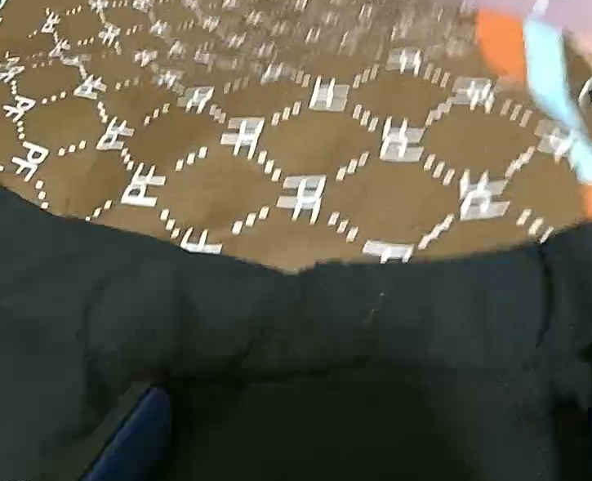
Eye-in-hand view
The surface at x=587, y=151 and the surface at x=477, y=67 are 12.4 cm apart.
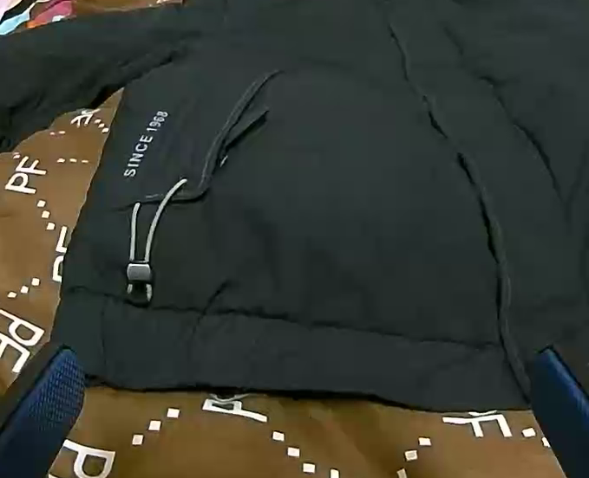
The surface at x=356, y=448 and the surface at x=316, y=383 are 2.9 cm apart.
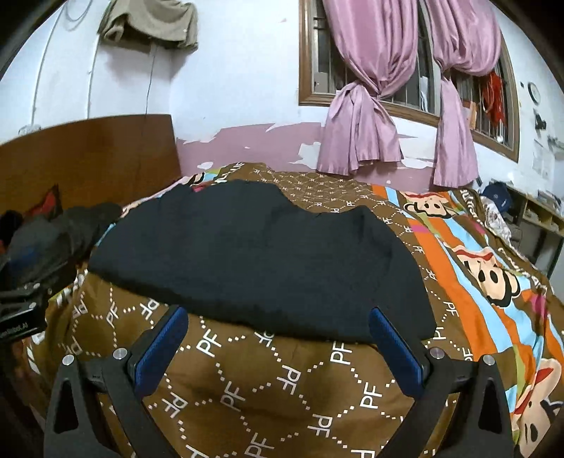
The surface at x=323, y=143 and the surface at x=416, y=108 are 71.9 cm apart.
